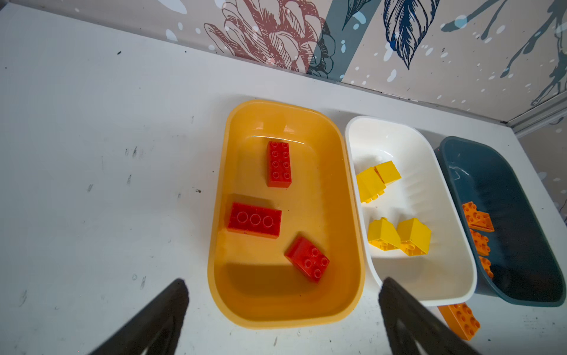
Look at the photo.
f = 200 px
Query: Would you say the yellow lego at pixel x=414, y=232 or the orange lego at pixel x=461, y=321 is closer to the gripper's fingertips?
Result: the yellow lego
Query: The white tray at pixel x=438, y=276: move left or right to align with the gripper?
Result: left
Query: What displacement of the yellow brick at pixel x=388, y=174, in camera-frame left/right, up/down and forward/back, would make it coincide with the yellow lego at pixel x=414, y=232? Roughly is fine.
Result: right: 2 centimetres, down: 8 centimetres, back: 3 centimetres
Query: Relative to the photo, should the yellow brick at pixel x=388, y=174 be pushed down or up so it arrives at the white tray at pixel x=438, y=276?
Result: down
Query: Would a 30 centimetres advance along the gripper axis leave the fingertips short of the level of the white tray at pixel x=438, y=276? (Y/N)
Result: N
